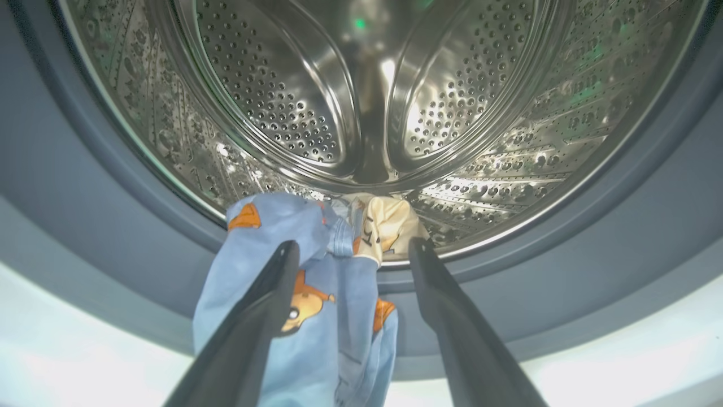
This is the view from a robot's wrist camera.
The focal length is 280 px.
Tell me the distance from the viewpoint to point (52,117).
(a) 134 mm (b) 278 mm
(a)

